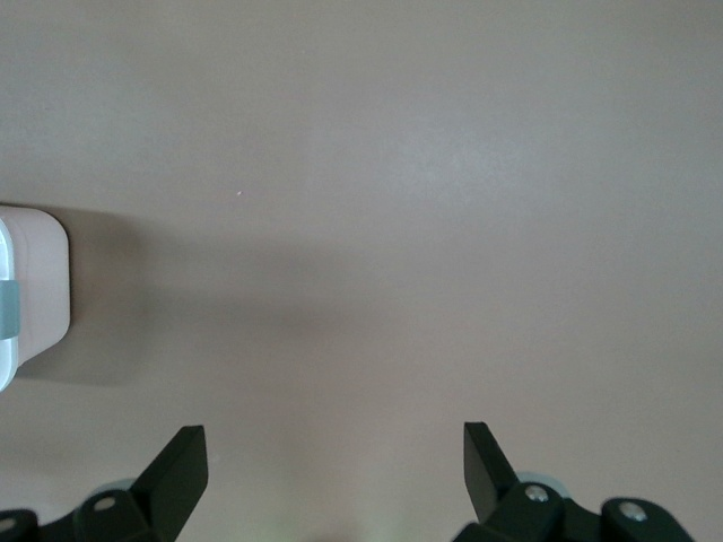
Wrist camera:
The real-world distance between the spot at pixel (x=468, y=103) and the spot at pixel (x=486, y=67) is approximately 4.9 centimeters.
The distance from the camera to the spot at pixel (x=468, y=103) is 56.6 centimeters.
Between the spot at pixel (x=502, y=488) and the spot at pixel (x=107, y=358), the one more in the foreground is the spot at pixel (x=502, y=488).
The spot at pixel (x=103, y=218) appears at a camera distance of 60.4 centimeters.
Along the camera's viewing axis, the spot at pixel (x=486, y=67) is 55.8 centimeters out.
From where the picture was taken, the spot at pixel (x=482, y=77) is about 56.0 centimeters away.
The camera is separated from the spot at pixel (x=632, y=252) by 59.3 centimeters.
